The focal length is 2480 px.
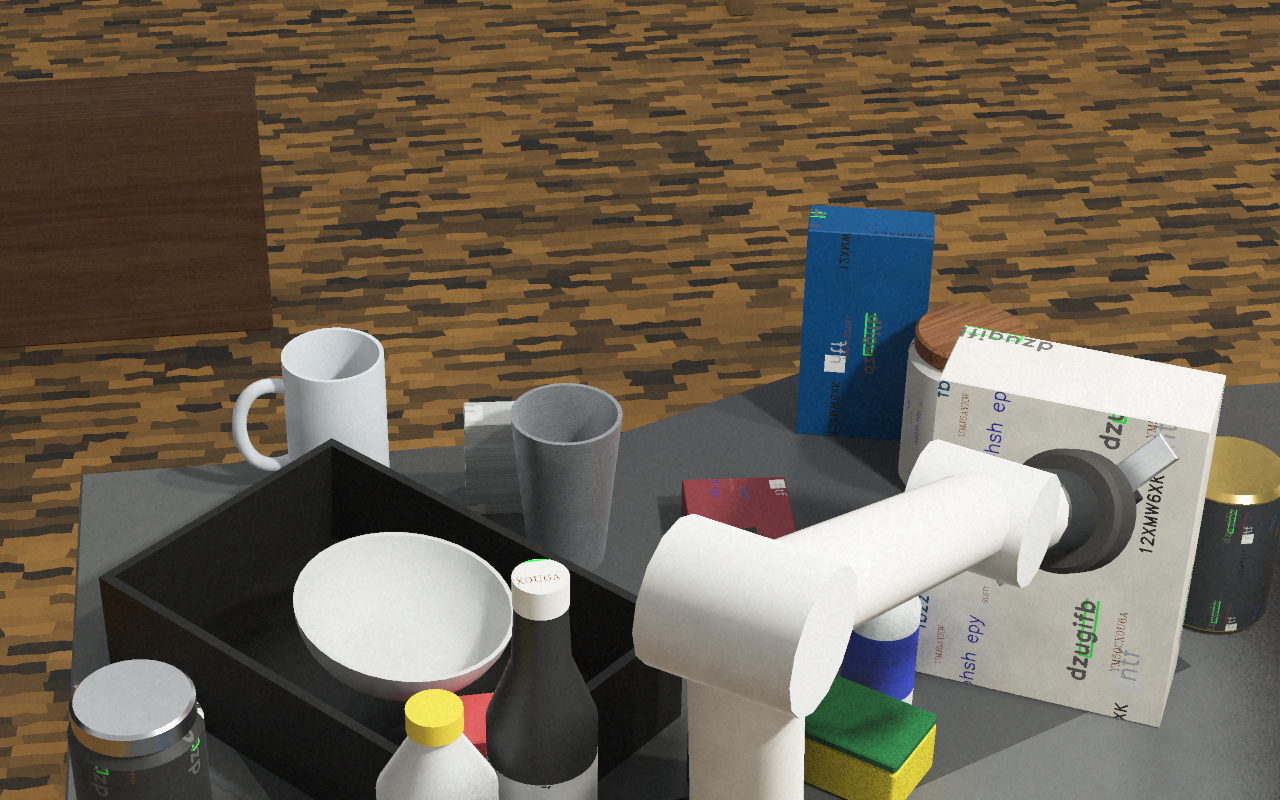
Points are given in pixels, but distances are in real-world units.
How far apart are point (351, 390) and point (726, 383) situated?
1.539m

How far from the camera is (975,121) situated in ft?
12.433

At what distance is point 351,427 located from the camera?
167.0cm

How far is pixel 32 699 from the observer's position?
2628 millimetres

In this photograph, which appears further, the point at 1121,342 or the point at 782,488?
the point at 1121,342

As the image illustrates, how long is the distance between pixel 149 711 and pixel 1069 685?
57.5 centimetres

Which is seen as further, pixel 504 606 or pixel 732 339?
pixel 732 339

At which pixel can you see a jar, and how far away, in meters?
(138,735), 1.286 meters

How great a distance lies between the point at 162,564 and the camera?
1.554m

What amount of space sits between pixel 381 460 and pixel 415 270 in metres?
1.703

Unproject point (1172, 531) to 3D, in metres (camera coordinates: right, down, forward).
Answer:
(0.312, 0.077, 1.454)

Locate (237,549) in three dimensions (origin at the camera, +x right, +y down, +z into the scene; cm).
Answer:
(-26.1, 9.7, 160.6)

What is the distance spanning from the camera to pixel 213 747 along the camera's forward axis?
1505 mm

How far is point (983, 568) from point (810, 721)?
0.316 m

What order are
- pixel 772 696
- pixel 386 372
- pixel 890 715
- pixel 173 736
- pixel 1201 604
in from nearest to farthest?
1. pixel 772 696
2. pixel 173 736
3. pixel 890 715
4. pixel 1201 604
5. pixel 386 372

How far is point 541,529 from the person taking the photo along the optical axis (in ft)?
5.352

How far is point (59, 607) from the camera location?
2759 millimetres

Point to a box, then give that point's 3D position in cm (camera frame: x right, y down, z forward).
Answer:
[1110,609], at (28.4, 12.7, 149.8)

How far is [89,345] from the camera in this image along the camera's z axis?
3216 millimetres
